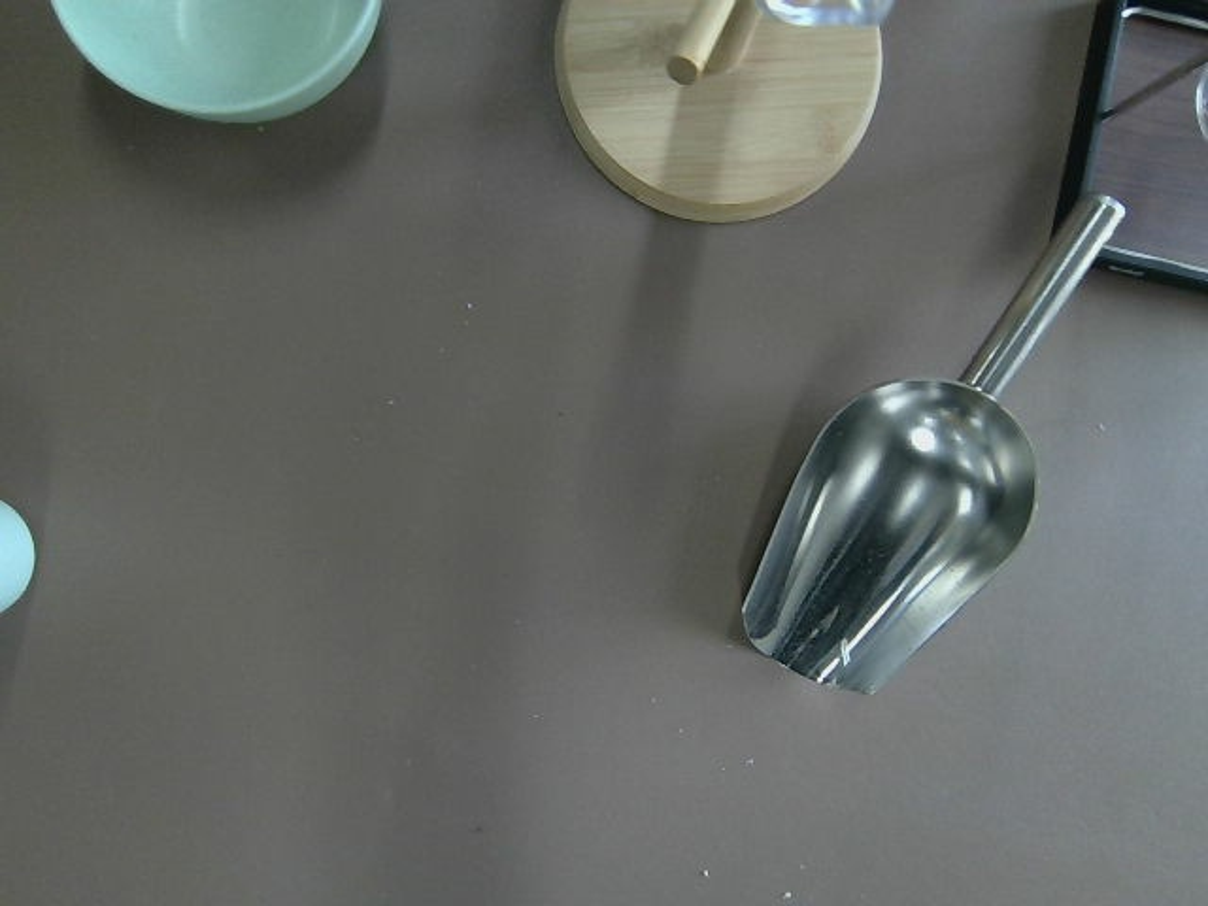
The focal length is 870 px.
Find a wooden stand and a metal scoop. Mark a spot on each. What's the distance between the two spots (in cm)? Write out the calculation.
Wooden stand: at (727, 114), depth ≈ 39.4 cm
Metal scoop: at (897, 529), depth ≈ 38.3 cm
Difference in the image plane ≈ 20.1 cm
Depth difference = 39.4 − 38.3 = 1.1 cm
Total distance = √(difference in the image plane² + depth difference²) = √(20.1² + 1.1²) = 20.1 cm
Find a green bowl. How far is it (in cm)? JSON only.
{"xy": [218, 48], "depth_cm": 39.1}
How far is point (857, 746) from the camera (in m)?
0.406
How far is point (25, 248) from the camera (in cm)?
39.4
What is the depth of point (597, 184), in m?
0.404
